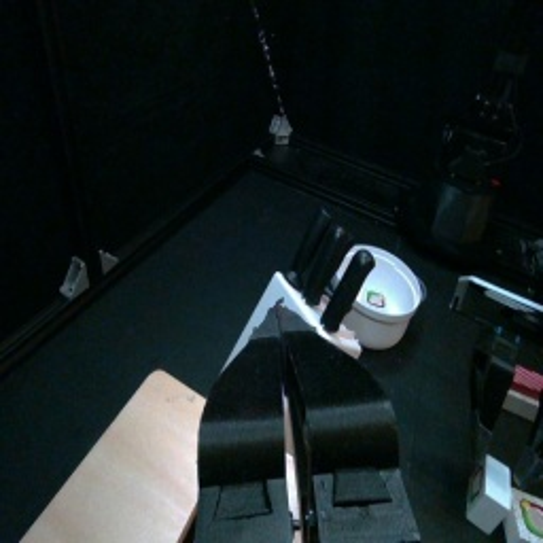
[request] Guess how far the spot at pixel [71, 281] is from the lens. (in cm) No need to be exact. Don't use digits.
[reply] fifty centimetres
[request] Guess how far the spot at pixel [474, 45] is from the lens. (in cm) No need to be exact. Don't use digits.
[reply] seventy-two centimetres
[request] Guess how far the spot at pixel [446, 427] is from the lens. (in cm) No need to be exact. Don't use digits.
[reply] forty-three centimetres
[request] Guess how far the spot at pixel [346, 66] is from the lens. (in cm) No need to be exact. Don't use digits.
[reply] eighty-four centimetres
